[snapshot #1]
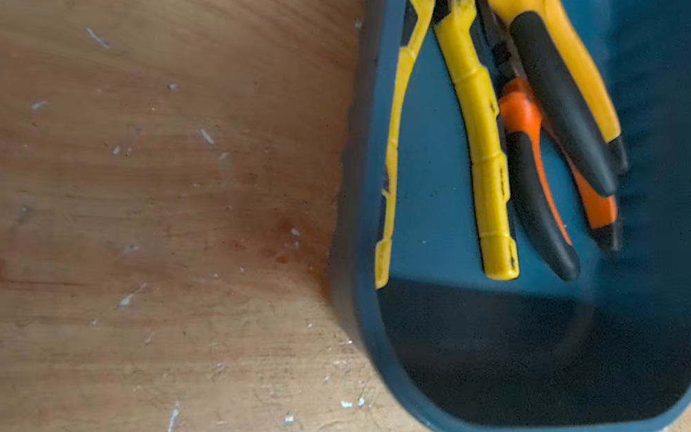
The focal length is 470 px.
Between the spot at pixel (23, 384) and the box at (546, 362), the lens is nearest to the spot at pixel (23, 384).
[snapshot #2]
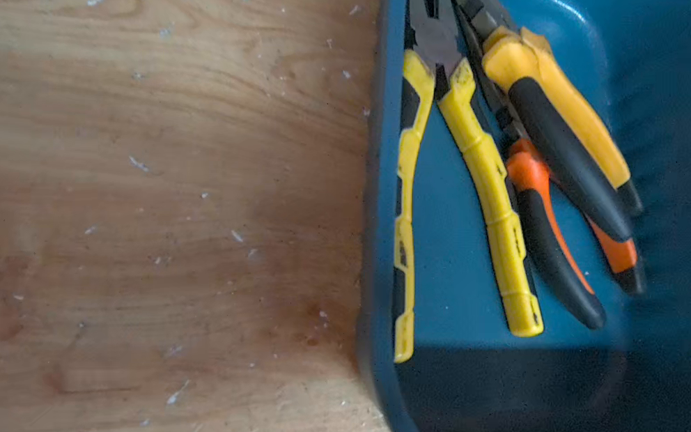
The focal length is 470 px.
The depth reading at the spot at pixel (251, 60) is 8.1 inches.
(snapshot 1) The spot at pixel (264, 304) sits 6.9 inches from the camera.
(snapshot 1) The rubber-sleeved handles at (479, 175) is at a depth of 7.8 inches.
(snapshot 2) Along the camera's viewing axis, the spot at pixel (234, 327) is 7.1 inches out.
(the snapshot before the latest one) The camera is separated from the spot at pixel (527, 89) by 7.9 inches.
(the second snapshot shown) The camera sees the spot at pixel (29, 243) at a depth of 6.8 inches.
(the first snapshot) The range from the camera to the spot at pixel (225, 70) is 7.1 inches.
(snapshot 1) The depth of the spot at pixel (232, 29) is 7.2 inches.
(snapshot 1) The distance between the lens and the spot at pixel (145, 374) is 6.4 inches.
